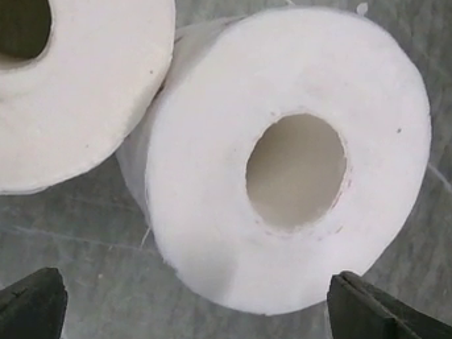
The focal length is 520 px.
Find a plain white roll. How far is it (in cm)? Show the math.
Pixel: (274, 162)
Endpoints: (206, 297), (348, 14)
Span in the image = sqrt((348 - 206)^2 + (297 - 14)^2) = 317 px
Real span: about 10.7 cm
Depth = focal length * real span / span in the image = 520 * 10.7 / 317 = 17.6 cm
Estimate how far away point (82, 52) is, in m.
0.162
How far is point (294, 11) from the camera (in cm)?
16.3
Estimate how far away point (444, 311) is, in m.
0.373
